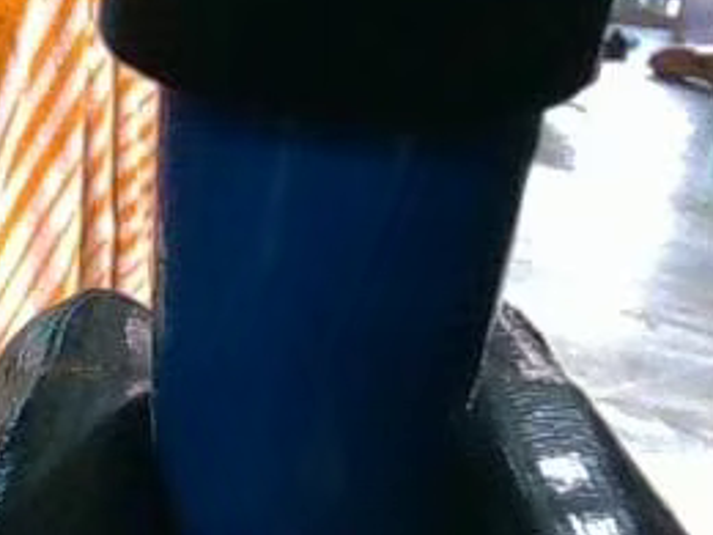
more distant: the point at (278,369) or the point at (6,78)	The point at (6,78)
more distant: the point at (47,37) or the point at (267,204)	The point at (47,37)
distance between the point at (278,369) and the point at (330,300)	0.005m
